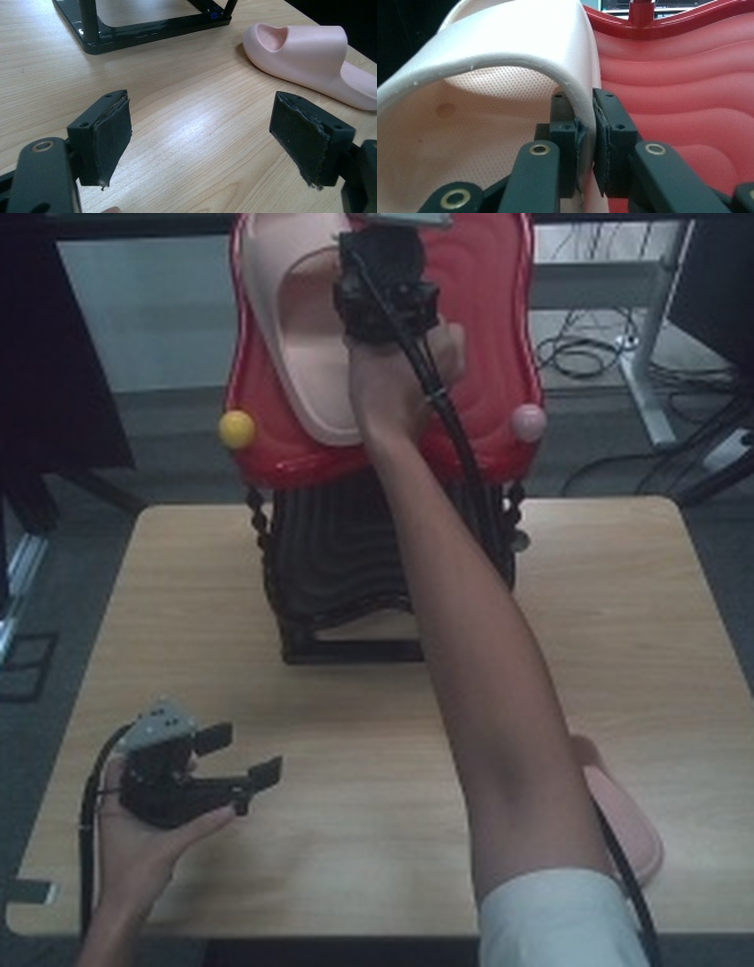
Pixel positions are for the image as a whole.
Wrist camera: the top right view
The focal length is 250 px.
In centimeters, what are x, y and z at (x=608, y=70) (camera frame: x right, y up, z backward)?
(2.9, 2.5, -16.9)

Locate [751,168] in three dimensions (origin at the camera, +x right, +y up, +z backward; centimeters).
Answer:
(9.1, -3.1, -12.4)

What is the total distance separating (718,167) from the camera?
128 millimetres

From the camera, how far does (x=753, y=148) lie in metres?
0.128

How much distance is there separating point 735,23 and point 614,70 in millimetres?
84

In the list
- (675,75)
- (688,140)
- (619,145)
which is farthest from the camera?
(675,75)

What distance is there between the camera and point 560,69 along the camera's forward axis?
0.283 ft

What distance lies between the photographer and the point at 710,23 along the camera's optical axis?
0.543ft

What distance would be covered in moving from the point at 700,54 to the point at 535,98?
0.367ft

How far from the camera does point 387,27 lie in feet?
3.472

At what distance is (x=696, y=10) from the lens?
0.168 metres

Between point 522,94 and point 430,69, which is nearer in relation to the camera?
point 430,69

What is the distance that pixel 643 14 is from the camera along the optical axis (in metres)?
0.166

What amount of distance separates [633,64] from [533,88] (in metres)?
0.070

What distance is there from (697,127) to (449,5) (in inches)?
51.05

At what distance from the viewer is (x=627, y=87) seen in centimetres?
16.1

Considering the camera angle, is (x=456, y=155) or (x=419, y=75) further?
(x=456, y=155)
